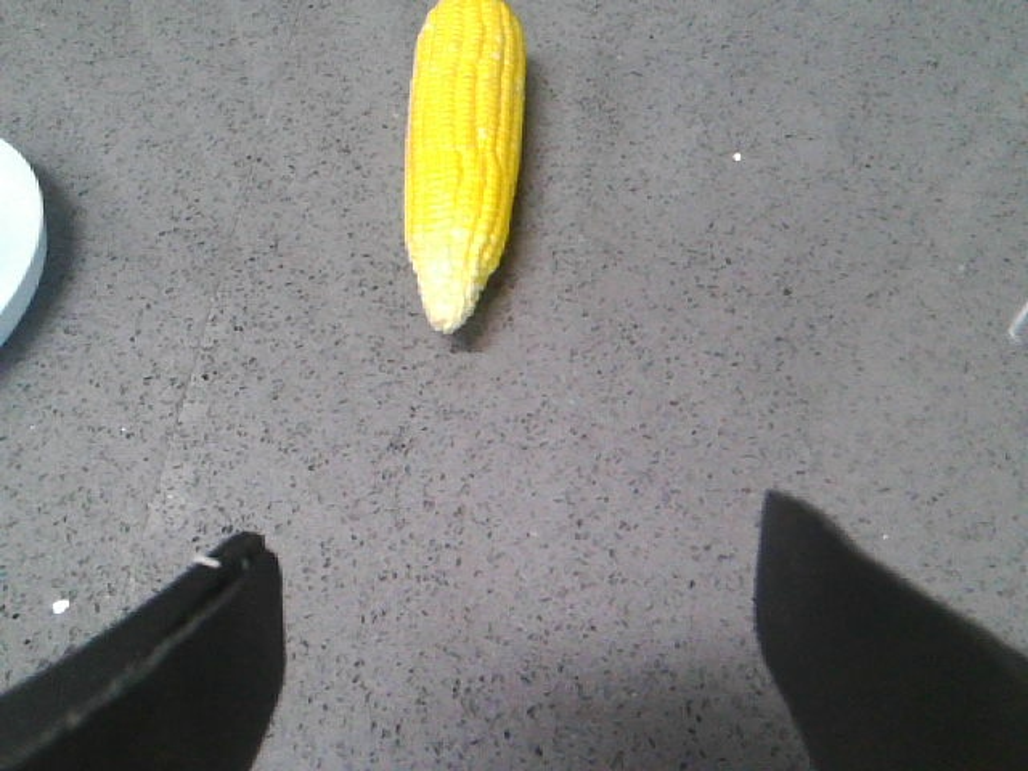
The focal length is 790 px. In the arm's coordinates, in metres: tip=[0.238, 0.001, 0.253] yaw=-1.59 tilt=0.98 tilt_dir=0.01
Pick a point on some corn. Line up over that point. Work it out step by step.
Corn: at (463, 153)
Where the gripper would land: (555, 761)
Offset right in the image ≈ -0.027 m
Offset up in the image ≈ 0.211 m
Image right, in the arm's axes = (cos(yaw), sin(yaw)) = (cos(-1.59), sin(-1.59)) = (-0.019, -1.000)
Image up, in the arm's axes = (-sin(yaw), cos(yaw)) = (1.000, -0.019)
Move = offset right × image right + offset up × image up = -0.027 × (-0.019, -1.000) + 0.211 × (1.000, -0.019) = (0.212, 0.023) m
Goal = tip + move = (0.238, 0.001) + (0.212, 0.023) = (0.450, 0.024) m
Distance to move = √(0.212² + 0.023²) = 0.213 m
Lined up to begin with (within 0.02 m)? 0.213 ≥ 0.02, so no
